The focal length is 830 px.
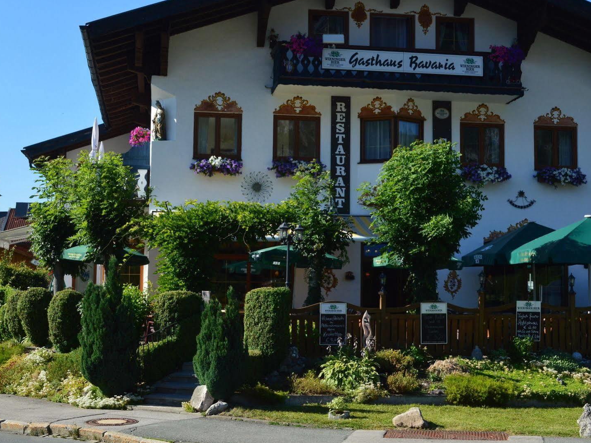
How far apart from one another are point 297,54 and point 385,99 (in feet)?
9.26

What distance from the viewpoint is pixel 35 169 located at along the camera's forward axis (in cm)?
2265

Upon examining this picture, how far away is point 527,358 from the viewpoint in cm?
1635

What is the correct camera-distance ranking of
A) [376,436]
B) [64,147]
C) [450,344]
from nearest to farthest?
[376,436] < [450,344] < [64,147]

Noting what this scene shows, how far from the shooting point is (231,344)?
13.5 meters

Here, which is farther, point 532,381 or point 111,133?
point 111,133

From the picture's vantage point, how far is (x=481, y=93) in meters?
22.1

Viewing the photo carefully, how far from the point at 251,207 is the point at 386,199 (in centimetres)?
331

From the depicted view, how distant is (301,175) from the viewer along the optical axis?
20.8 metres

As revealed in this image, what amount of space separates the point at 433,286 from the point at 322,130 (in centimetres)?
640

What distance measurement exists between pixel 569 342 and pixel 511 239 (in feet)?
13.8

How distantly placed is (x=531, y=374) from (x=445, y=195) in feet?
14.4

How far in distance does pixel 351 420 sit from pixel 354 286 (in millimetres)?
9919

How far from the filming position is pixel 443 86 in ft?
72.2

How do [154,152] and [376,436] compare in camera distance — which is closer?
[376,436]

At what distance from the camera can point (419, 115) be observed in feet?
75.0

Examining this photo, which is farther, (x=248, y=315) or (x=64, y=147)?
(x=64, y=147)

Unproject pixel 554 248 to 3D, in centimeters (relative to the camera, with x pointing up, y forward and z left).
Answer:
(-56, 1756, -547)

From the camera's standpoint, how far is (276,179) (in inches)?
881

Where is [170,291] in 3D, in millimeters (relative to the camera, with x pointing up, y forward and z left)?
(-1424, 16985, 2569)

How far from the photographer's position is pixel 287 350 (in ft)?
51.9

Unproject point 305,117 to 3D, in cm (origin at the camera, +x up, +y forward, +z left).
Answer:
(287, 2264, -26)

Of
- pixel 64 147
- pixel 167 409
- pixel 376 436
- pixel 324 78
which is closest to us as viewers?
pixel 376 436
